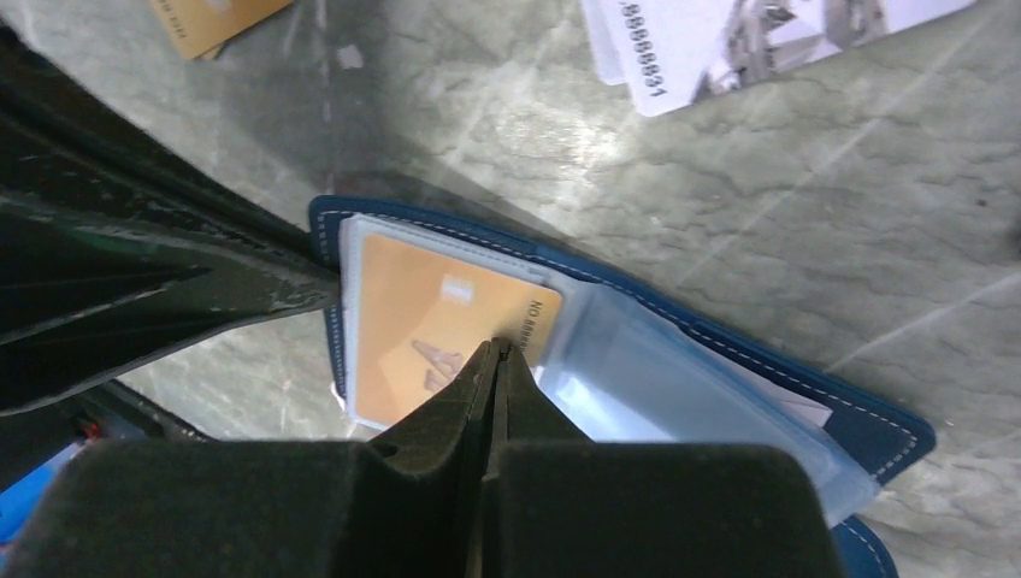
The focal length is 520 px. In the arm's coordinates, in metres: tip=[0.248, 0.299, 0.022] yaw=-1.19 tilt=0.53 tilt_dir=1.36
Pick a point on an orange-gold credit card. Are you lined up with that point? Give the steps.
Orange-gold credit card: at (437, 304)
Where the gripper would land: (519, 328)
Error right in the image ≈ -0.019 m
Error up in the image ≈ 0.013 m
Image right, in the arm's axes = (cos(yaw), sin(yaw)) = (cos(-1.19), sin(-1.19)) = (0.372, -0.928)
Image up, in the arm's axes = (-sin(yaw), cos(yaw)) = (0.928, 0.372)
Move = error right · image right + error up · image up = -0.019 · (0.372, -0.928) + 0.013 · (0.928, 0.372) = (0.005, 0.022) m
Target = tip + move = (0.248, 0.299) + (0.005, 0.022) = (0.253, 0.321) m
Distance to move = √(0.005² + 0.022²) = 0.023 m
Lined up (within 0.02 m)? 0.023 ≥ 0.02, so no
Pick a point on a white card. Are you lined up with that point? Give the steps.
White card: at (665, 30)
Where the gripper would land: (519, 328)
Error right in the image ≈ 0.033 m
Error up in the image ≈ 0.085 m
Image right, in the arm's axes = (cos(yaw), sin(yaw)) = (cos(-1.19), sin(-1.19)) = (0.372, -0.928)
Image up, in the arm's axes = (-sin(yaw), cos(yaw)) = (0.928, 0.372)
Move = error right · image right + error up · image up = 0.033 · (0.372, -0.928) + 0.085 · (0.928, 0.372) = (0.091, 0.001) m
Target = tip + move = (0.248, 0.299) + (0.091, 0.001) = (0.339, 0.300) m
Distance to move = √(0.091² + 0.001²) = 0.091 m
Lined up (within 0.02 m)? 0.091 ≥ 0.02, so no
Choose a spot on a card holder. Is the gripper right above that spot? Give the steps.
Card holder: at (880, 434)
Where the gripper would land: (519, 328)
Error right in the image ≈ 0.095 m
Error up in the image ≈ 0.003 m
Image right, in the arm's axes = (cos(yaw), sin(yaw)) = (cos(-1.19), sin(-1.19)) = (0.372, -0.928)
Image up, in the arm's axes = (-sin(yaw), cos(yaw)) = (0.928, 0.372)
Move = error right · image right + error up · image up = 0.095 · (0.372, -0.928) + 0.003 · (0.928, 0.372) = (0.038, -0.087) m
Target = tip + move = (0.248, 0.299) + (0.038, -0.087) = (0.286, 0.212) m
Distance to move = √(0.038² + (-0.087)²) = 0.095 m
Lined up (within 0.02 m)? 0.095 ≥ 0.02, so no
